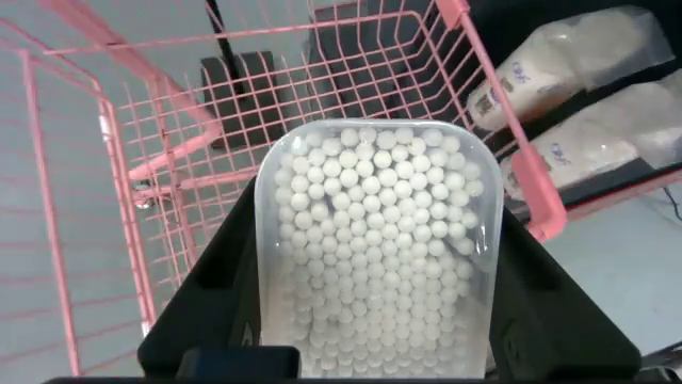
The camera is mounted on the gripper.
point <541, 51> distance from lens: 401 millimeters
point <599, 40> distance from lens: 401 millimeters
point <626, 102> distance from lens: 389 millimeters
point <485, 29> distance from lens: 486 millimeters
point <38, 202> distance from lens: 952 millimeters
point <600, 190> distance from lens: 532 millimeters
